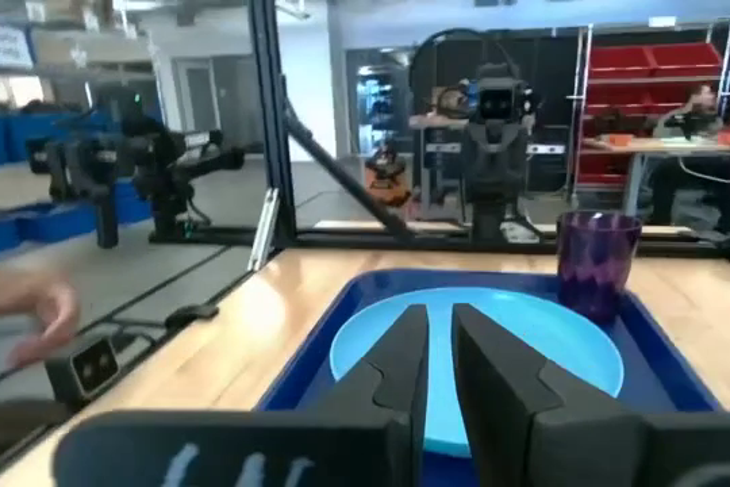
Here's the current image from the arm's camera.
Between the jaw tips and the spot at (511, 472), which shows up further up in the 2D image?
the jaw tips
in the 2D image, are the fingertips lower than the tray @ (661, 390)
no
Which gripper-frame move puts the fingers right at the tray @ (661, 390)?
21.9 cm right, 19.2 cm down, 21.0 cm forward
